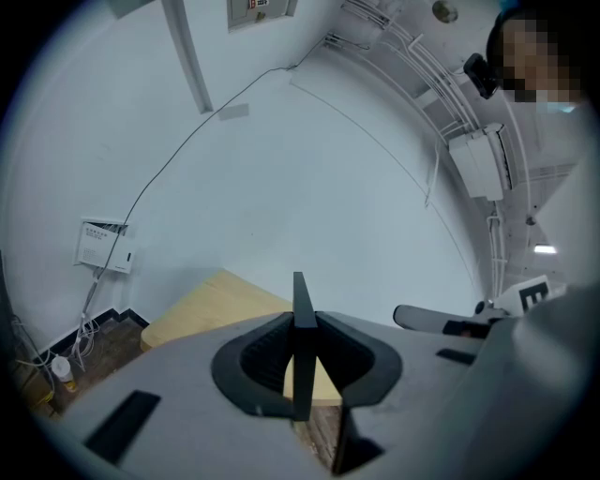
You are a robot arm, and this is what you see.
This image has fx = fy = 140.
The camera sees point 367,273 at a depth of 95.1cm.
From the lens, point 226,121 is about 67.2cm away.
In the depth comparison of point 298,232 and point 390,248, the closer one is point 298,232.
Of point 349,141 and point 427,216, the one farther from the camera is point 427,216.
Point 276,226 is at a depth of 78.1cm.
